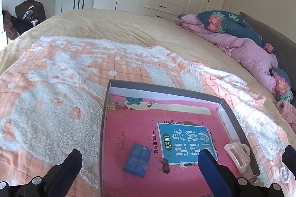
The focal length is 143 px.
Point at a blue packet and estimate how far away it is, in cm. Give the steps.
Location: (137, 160)
Edges: (128, 156), (148, 164)
Apparent size = √((148 − 128)² + (164 − 156)²) = 22 px
Real size ≈ 2.9 cm
Distance = focal length × real size / apparent size = 143 × 2.9 / 22 = 18.8 cm
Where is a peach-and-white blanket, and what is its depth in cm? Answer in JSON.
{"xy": [46, 94], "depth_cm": 25.9}
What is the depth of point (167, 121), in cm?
27.9
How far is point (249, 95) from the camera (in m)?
0.460
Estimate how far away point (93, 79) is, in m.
0.325
